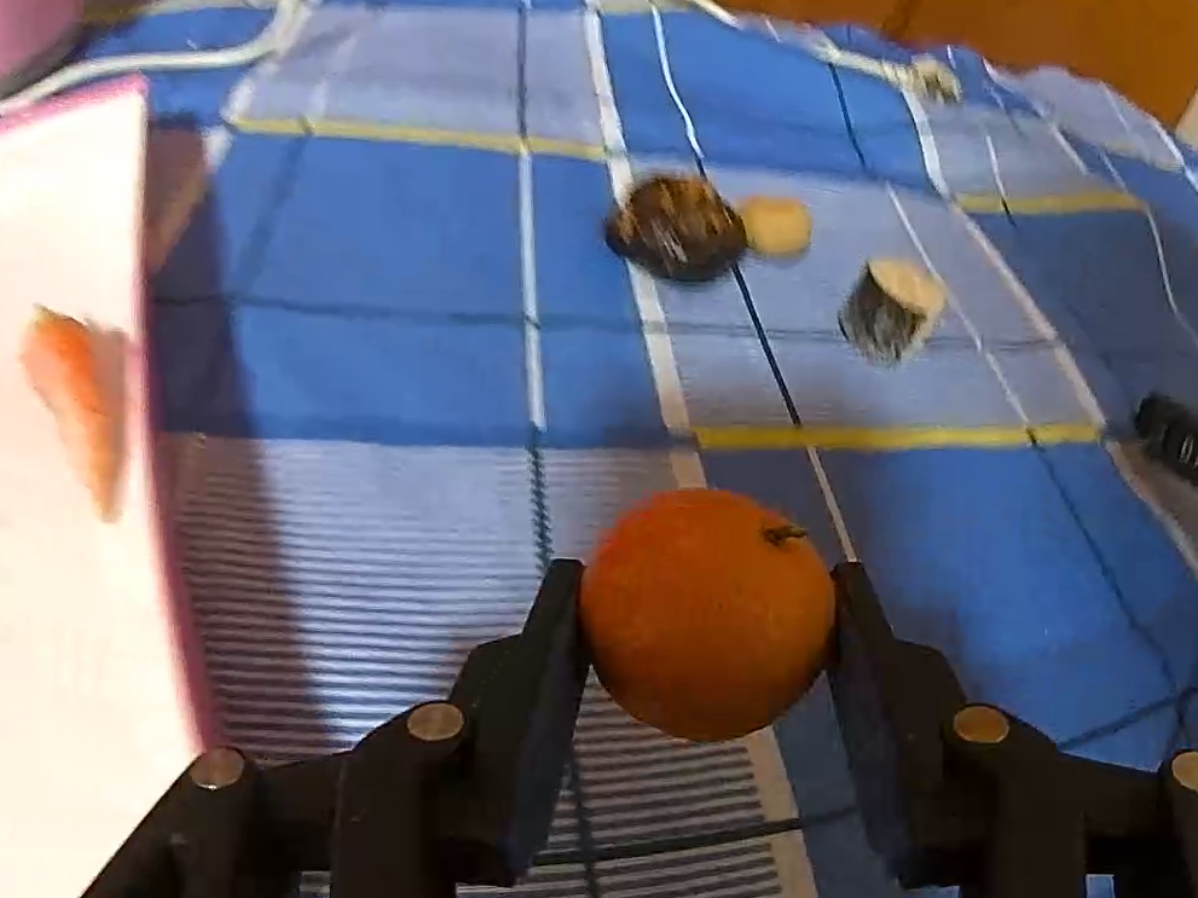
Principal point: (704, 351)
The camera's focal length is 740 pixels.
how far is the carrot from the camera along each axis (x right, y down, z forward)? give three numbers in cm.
-15.1, 1.4, 13.9
